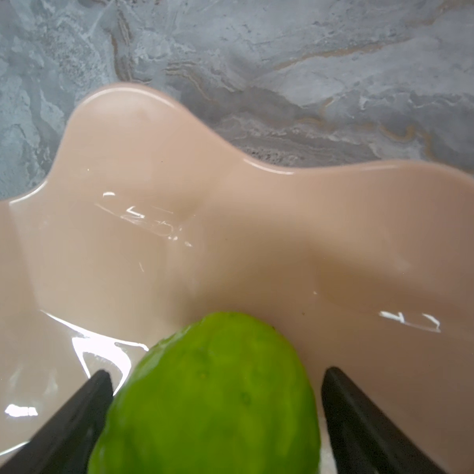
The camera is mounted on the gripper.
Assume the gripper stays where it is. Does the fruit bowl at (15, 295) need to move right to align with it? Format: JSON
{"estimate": true}
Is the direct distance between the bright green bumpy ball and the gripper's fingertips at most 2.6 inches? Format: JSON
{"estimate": true}
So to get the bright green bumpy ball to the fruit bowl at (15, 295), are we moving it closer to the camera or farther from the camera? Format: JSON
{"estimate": "farther"}
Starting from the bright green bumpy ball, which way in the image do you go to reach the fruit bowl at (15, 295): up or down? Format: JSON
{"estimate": "up"}
